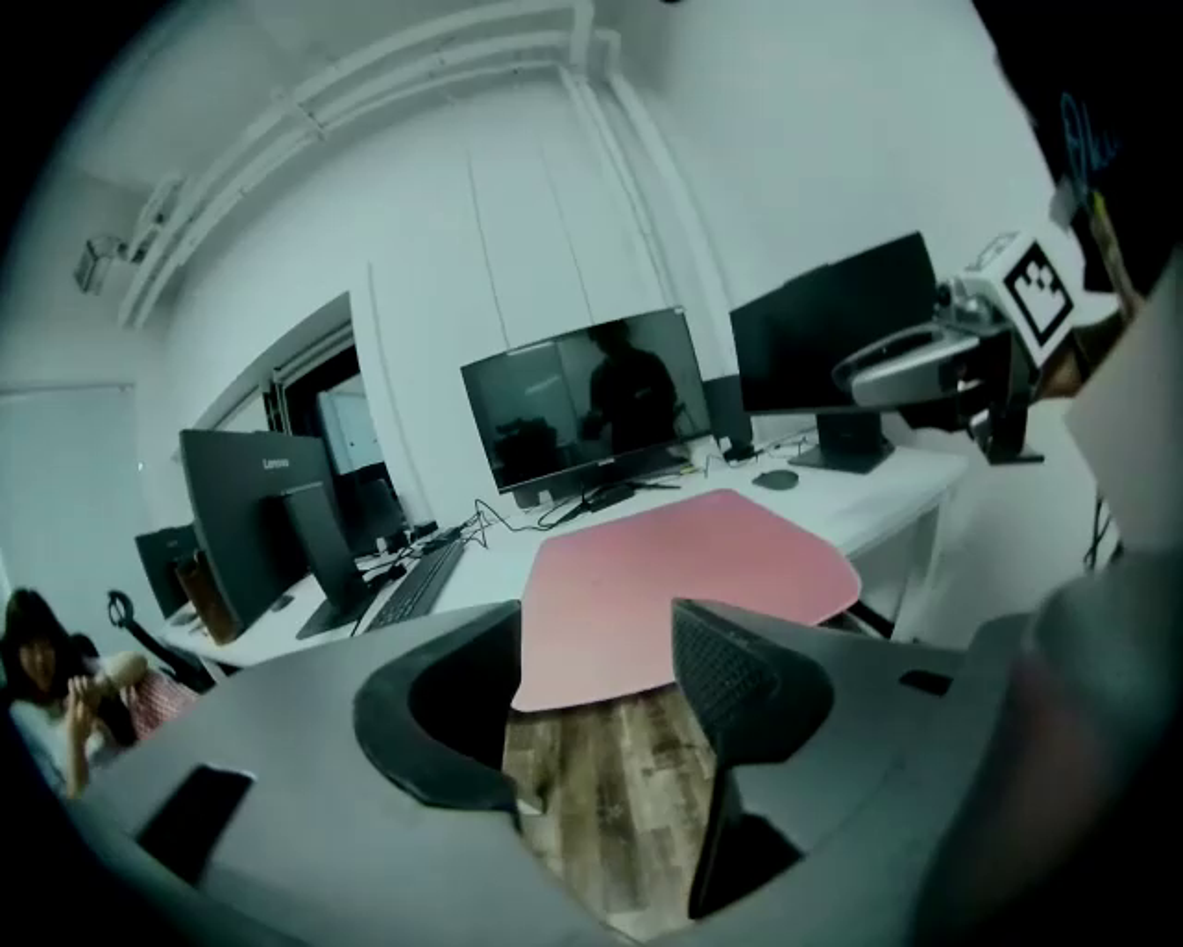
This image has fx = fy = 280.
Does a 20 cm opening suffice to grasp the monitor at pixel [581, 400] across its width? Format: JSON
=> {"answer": false}
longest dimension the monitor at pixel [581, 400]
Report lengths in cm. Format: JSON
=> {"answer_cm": 61.5}
